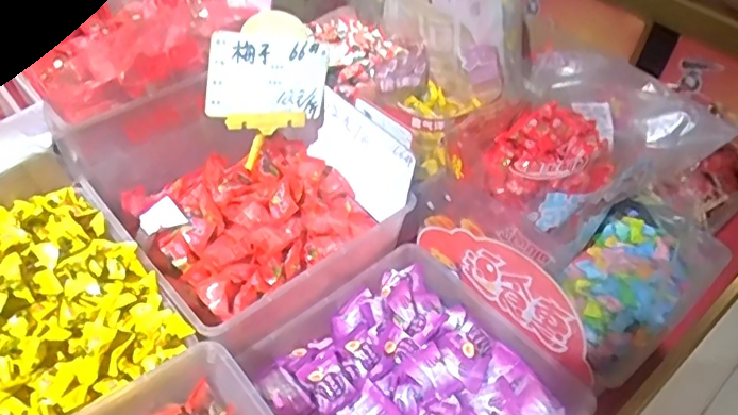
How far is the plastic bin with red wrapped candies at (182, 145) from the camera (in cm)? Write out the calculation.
Edges: (45, 107), (222, 328)
Actual size ≈ 34.5 cm
Apparent size = sqrt((222 - 45)^2 + (328 - 107)^2) = 283 px
Focal length ≈ 590 px
Depth = focal length * actual size / apparent size = 590 * 34.5 / 283 = 71.9 cm
